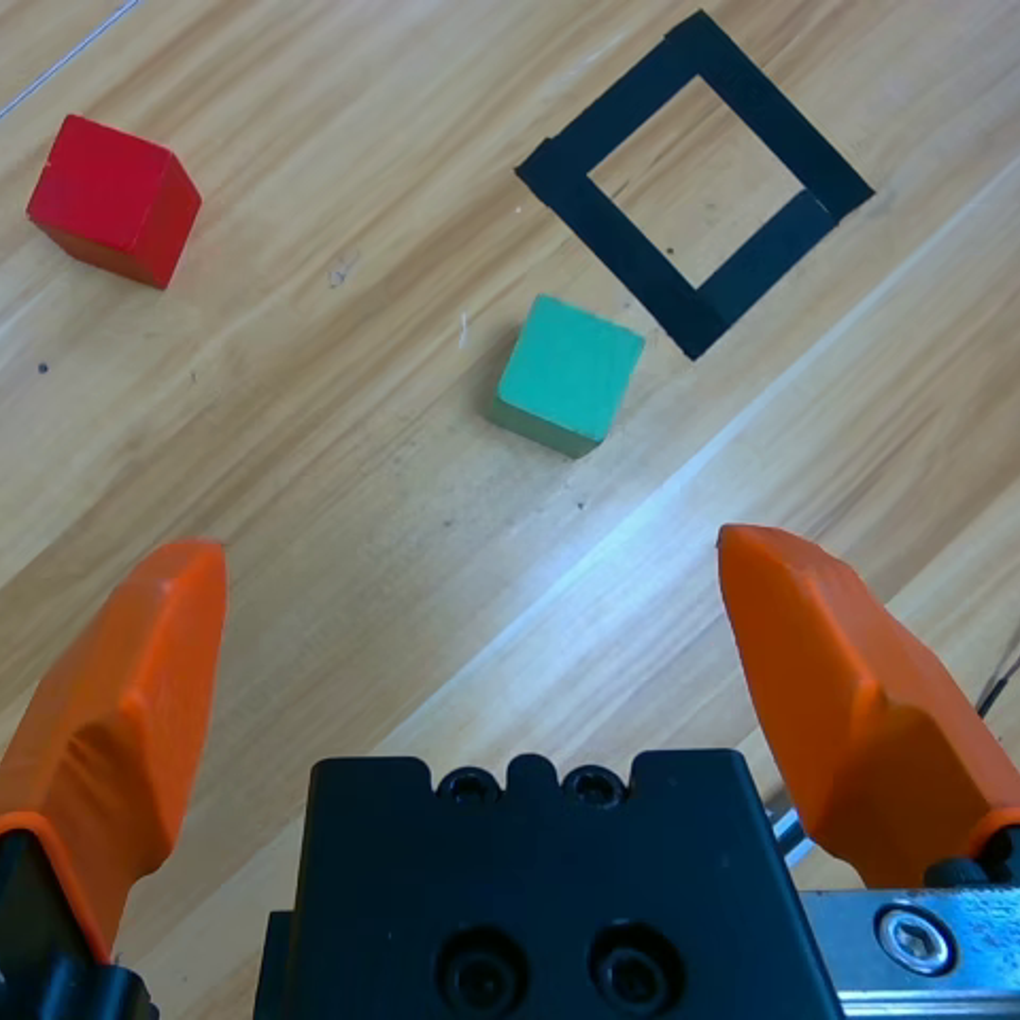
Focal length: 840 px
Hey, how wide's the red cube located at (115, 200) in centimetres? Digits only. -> 5.3
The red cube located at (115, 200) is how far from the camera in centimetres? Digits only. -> 28.4
